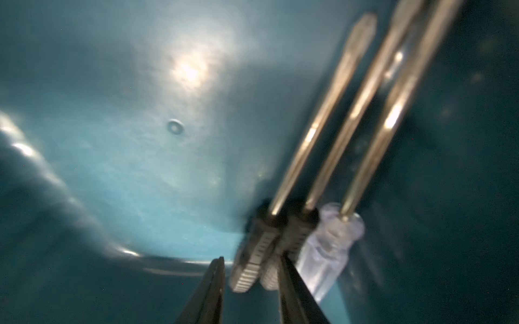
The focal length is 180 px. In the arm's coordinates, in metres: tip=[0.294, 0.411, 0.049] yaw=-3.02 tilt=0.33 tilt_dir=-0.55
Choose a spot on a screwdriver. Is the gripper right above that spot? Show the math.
Screwdriver: at (255, 239)
Where the gripper would land: (257, 257)
Offset right in the image ~ -0.002 m
Offset up in the image ~ 0.012 m
Image right, in the arm's axes = (cos(yaw), sin(yaw)) = (cos(-3.02), sin(-3.02)) = (-0.993, -0.121)
Image up, in the arm's axes = (-sin(yaw), cos(yaw)) = (0.121, -0.993)
Move = offset right * image right + offset up * image up = -0.002 * (-0.993, -0.121) + 0.012 * (0.121, -0.993) = (0.003, -0.012) m
Goal = tip + move = (0.294, 0.411) + (0.003, -0.012) = (0.297, 0.399) m
Distance to move = sqrt(0.003**2 + (-0.012)**2) = 0.012 m
Lined up (within 0.02 m)? 0.012 < 0.02, so yes
